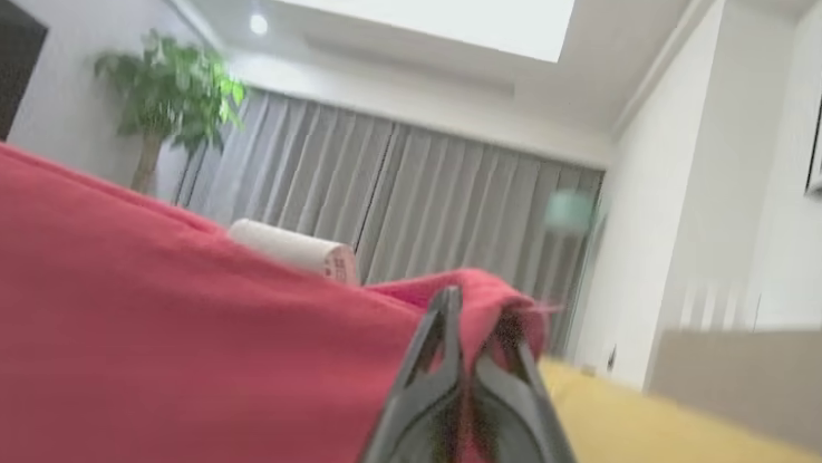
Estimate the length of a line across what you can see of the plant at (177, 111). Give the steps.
Physical size ~ 71.9 cm
Edges: (145, 37), (195, 154)
Size in the image = sqrt((195 - 145)**2 + (154 - 37)**2) = 127 px
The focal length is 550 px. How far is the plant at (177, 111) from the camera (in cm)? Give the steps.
Distance = focal length * physical size / size in the image = 550 * 71.9 / 127 = 311.4 cm
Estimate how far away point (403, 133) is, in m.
4.019
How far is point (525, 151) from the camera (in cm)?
394.2
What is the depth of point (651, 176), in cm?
247.3
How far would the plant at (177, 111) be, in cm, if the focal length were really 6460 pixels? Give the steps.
Distance = focal length * physical size / size in the image = 6460 * 71.9 / 127 = 3657.3 cm
